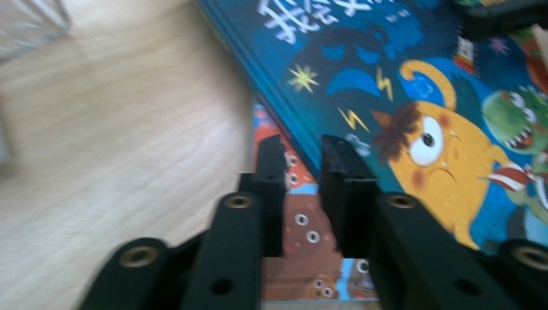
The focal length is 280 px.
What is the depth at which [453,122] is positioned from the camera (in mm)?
175

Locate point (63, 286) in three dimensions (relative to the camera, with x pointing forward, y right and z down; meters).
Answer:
(0.121, -0.091, 0.057)

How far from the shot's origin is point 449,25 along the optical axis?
208mm

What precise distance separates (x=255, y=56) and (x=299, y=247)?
10.1cm

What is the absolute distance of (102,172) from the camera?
0.457ft

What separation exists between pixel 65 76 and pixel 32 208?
0.07 metres

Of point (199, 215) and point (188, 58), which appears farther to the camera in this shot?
point (188, 58)

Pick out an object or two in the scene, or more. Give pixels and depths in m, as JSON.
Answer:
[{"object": "orange-brown book", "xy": [291, 218], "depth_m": 0.136}, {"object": "blue monster book", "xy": [414, 78], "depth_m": 0.179}]

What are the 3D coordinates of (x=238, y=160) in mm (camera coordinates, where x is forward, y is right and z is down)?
(160, -20, 3)

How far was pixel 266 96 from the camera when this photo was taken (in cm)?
14.5

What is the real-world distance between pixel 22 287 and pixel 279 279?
0.11 metres

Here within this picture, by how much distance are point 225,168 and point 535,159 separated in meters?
0.20

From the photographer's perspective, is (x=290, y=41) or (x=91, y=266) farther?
(x=290, y=41)

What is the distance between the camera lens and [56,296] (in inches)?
4.67

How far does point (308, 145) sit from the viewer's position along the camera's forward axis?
5.47 inches

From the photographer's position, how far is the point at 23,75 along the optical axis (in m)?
0.14

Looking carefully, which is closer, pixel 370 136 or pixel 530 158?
pixel 370 136

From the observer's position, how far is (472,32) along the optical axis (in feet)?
0.62
